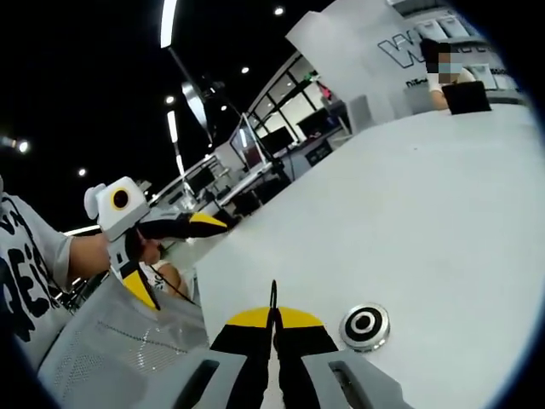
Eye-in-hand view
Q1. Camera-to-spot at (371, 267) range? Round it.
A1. 0.2 meters

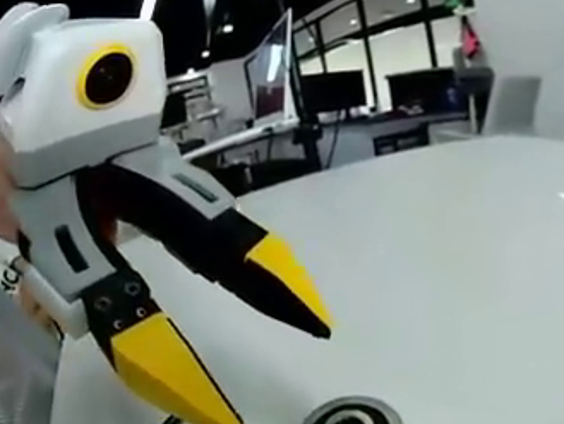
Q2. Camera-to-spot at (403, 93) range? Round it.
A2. 3.1 meters

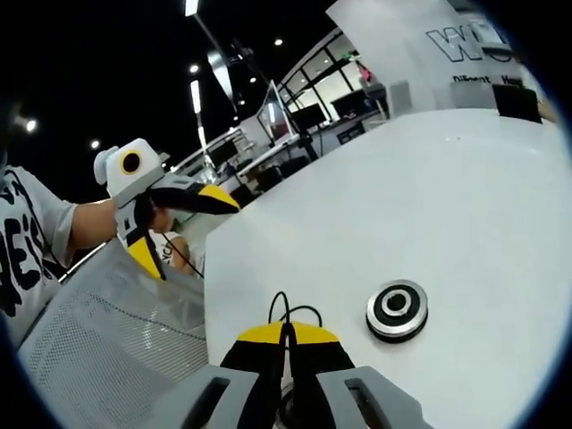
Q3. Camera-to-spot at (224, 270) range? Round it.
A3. 0.3 meters

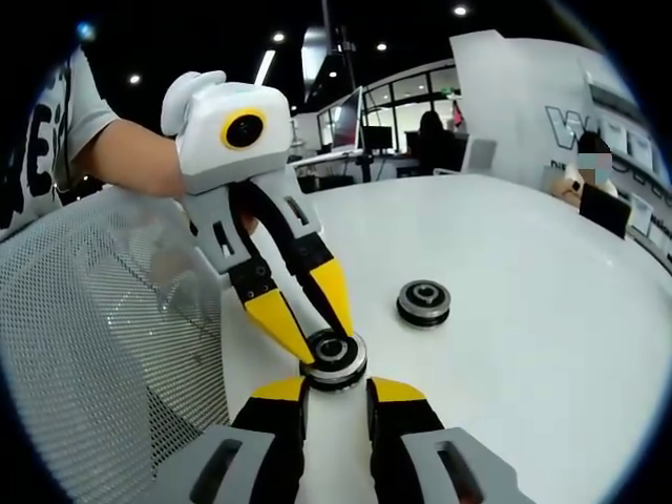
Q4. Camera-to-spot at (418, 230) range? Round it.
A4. 0.3 meters

